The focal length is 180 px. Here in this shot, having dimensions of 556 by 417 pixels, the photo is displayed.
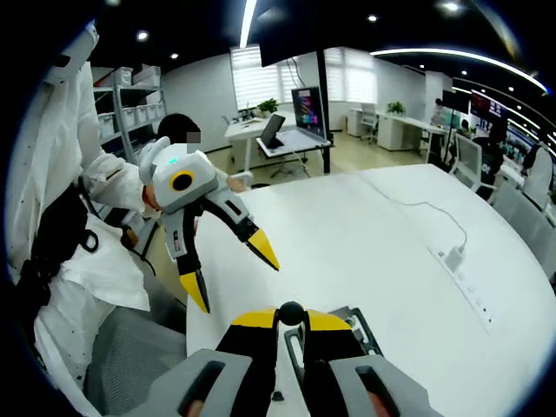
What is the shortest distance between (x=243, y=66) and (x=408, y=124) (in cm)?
368.5

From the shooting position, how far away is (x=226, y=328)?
0.893ft

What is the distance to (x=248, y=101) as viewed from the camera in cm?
351.8

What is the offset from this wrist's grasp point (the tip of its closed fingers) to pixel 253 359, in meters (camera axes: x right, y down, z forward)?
(-0.017, -0.007, -0.069)

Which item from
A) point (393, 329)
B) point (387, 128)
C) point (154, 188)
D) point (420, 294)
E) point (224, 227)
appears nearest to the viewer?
point (154, 188)

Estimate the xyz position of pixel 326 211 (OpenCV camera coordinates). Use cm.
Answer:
(11.4, -2.3, 51.1)

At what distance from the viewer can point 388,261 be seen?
0.351 m

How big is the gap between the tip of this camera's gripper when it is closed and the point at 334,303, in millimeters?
210

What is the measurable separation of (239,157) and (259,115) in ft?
2.802

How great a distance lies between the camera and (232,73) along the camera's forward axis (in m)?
3.020

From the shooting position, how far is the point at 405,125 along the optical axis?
263.4 cm

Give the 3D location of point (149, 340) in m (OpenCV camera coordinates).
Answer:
(-0.230, 0.204, 0.197)

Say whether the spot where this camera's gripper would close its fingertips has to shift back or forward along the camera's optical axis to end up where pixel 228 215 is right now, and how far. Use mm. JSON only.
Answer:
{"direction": "forward", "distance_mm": 86}

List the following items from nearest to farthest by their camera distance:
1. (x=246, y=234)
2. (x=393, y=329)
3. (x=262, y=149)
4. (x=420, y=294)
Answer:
(x=246, y=234) < (x=393, y=329) < (x=420, y=294) < (x=262, y=149)

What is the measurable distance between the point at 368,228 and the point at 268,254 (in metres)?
0.335

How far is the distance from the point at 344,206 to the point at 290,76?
14.156 feet

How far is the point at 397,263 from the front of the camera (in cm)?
34.3

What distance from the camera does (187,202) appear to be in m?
0.200

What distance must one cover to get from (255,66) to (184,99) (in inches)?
69.95

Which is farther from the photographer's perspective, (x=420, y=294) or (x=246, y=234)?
(x=420, y=294)

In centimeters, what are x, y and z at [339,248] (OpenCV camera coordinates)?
(12.1, 6.4, 40.1)

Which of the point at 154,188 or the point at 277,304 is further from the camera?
the point at 277,304

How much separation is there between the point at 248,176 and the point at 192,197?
3.480ft

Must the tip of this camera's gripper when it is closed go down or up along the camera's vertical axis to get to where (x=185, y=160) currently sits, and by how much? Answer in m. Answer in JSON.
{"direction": "up", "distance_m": 0.121}

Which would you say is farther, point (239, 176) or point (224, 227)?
point (239, 176)

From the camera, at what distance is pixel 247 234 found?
209mm

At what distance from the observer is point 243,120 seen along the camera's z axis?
2.763 m
